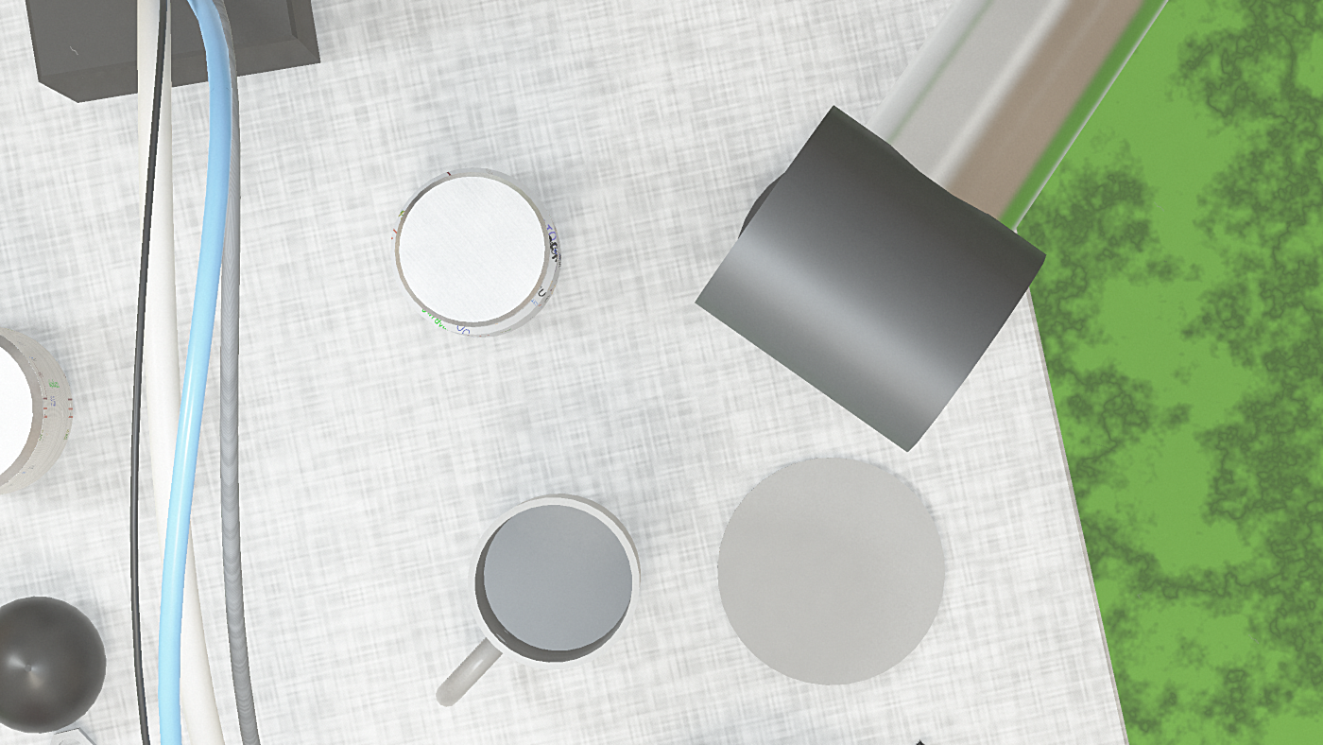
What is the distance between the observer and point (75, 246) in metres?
2.129

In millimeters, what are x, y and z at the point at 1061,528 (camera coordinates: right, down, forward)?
(175, 69, 2127)

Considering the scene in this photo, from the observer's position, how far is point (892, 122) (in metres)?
1.524

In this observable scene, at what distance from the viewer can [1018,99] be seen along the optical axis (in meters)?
1.531

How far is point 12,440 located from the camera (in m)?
2.018

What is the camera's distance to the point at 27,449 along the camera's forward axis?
2020mm

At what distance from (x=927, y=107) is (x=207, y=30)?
44.1 cm

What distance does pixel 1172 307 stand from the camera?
286.1 cm

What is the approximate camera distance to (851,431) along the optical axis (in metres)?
2.128

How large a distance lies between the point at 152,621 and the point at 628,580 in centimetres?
21.0

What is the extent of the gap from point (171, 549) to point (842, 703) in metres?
0.417

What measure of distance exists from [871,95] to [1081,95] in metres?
0.577

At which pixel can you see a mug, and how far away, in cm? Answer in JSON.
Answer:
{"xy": [548, 588], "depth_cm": 212.3}

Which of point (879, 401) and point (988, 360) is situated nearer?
point (879, 401)

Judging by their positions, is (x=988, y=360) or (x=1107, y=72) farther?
(x=988, y=360)

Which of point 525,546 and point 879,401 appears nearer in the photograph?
point 879,401

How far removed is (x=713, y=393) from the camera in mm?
2128

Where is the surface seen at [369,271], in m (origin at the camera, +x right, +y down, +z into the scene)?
(-0.128, -0.044, 2.128)

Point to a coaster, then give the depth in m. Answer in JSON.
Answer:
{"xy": [831, 571], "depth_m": 2.123}
